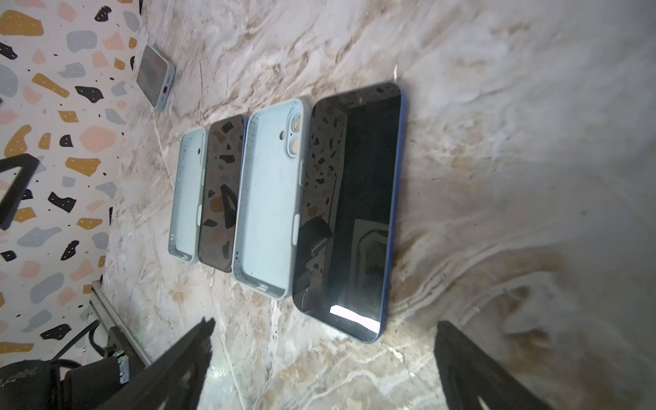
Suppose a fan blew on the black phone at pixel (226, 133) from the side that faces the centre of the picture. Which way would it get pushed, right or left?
Left
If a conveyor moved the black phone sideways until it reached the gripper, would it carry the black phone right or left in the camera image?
Right
